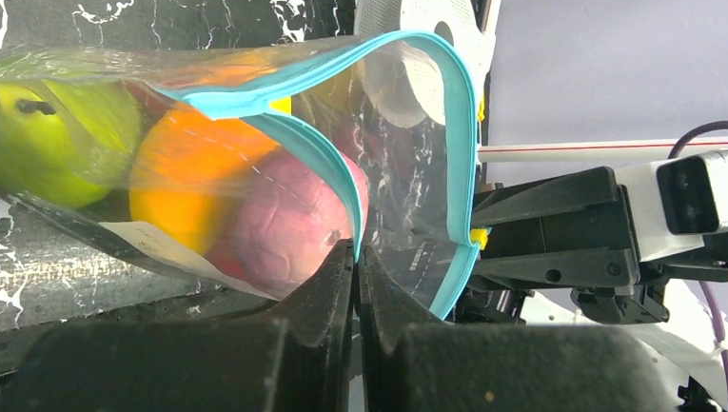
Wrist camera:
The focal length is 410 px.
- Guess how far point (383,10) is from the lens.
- 45.3 cm.
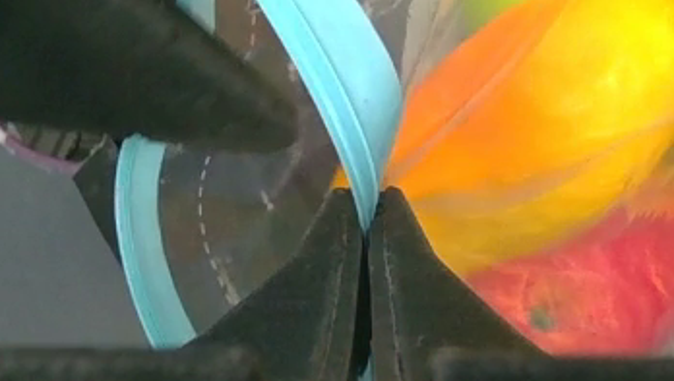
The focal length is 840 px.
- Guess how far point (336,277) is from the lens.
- 10.3 cm.
